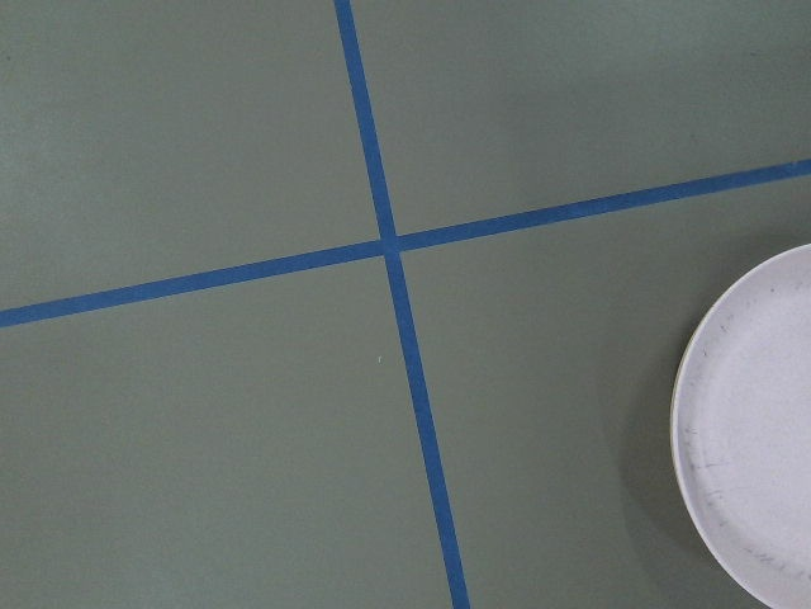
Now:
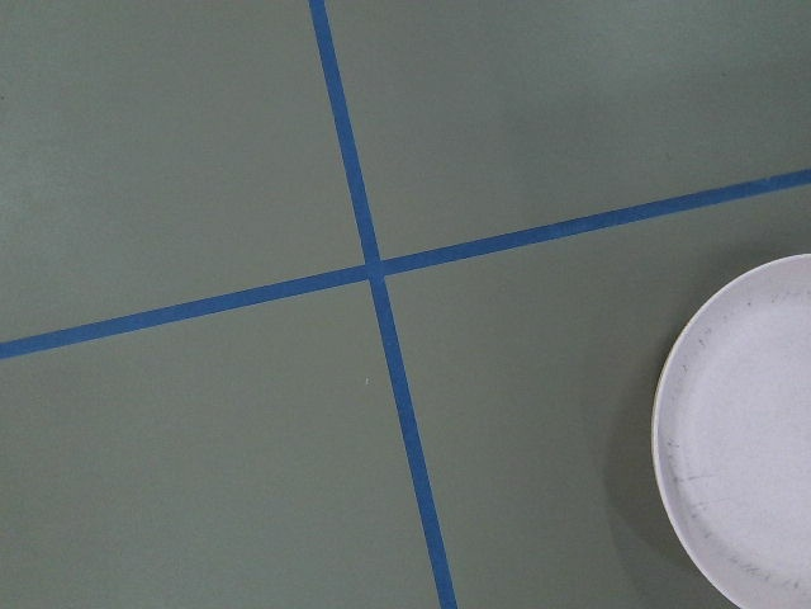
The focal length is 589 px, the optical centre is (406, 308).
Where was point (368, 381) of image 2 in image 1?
[380, 359]
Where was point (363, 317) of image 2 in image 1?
[376, 294]
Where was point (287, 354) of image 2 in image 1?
[297, 330]
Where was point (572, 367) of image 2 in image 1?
[589, 350]
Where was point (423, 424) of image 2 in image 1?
[436, 405]
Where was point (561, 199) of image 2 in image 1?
[584, 178]
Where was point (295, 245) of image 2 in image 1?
[309, 218]
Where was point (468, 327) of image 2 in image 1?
[484, 307]
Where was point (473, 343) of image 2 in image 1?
[489, 323]
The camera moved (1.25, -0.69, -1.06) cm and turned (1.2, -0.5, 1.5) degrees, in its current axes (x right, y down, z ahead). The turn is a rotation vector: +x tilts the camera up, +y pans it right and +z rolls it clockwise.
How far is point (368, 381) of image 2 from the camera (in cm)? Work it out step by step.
Match in image 1: (380, 359)
Lens distortion: small
With the camera's turn undone = (380, 359) rotated by (-1.2, 0.5, -1.5) degrees = (387, 372)
Shift in x = 387 - 368 = 19 px
Pixels from centre = 387 - 406 = -19 px
Depth = (focal length * move right - pixels from centre * move ahead) / shift = (589 * 1.25 - (-19) * (-1.06)) / 19 = (736.25 - 20.14) / 19 = 716.11 / 19 = 37.7 cm
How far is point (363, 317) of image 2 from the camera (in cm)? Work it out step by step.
Match in image 1: (376, 294)
Lens distortion: small
With the camera's turn undone = (376, 294) rotated by (-1.2, 0.5, -1.5) degrees = (381, 307)
Shift in x = 381 - 363 = 18 px
Pixels from centre = 381 - 406 = -25 px
Depth = (focal length * move right - pixels from centre * move ahead) / shift = (589 * 1.25 - (-25) * (-1.06)) / 18 = (736.25 - 26.5) / 18 = 709.75 / 18 = 39.4 cm
